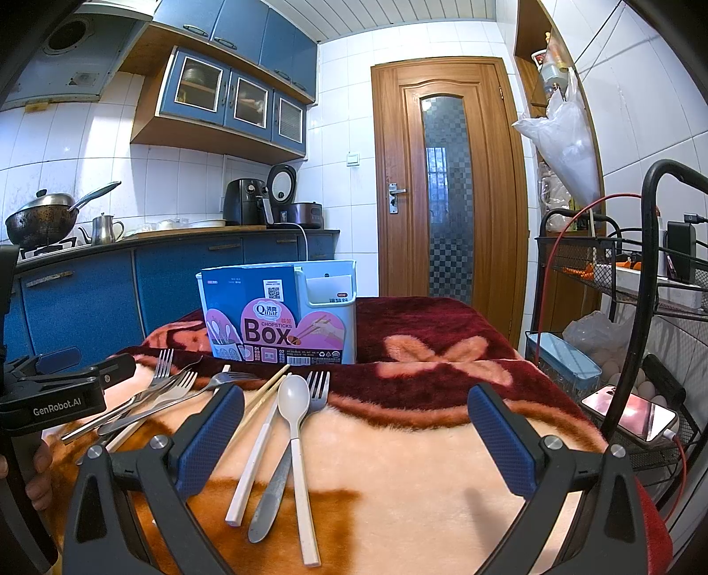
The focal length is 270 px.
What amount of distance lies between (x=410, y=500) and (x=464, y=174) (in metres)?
1.532

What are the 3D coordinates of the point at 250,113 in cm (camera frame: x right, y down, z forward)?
(-55.5, -102.8, 108.9)

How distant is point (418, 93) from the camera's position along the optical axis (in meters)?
1.213

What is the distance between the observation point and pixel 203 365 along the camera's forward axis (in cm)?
27.6

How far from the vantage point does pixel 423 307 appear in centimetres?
50.8

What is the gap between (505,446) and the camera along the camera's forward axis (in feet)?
0.230

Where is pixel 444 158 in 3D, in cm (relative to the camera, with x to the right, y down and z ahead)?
(49.9, -82.7, 128.7)

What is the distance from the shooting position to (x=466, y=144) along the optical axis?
3.990 ft

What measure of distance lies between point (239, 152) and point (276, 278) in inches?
59.51

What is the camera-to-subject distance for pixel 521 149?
1.095 metres

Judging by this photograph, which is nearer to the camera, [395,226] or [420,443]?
[420,443]

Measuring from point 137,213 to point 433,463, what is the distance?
1.417 metres

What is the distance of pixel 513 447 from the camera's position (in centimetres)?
6.5

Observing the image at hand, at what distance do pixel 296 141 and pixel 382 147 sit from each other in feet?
1.820

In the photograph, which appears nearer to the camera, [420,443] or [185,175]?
[420,443]

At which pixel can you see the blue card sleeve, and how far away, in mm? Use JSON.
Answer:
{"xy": [266, 310], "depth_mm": 273}

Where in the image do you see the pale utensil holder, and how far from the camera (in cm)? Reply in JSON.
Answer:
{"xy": [330, 310], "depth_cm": 28.1}

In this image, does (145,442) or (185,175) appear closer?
(145,442)

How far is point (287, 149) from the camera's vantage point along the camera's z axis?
1.419 m
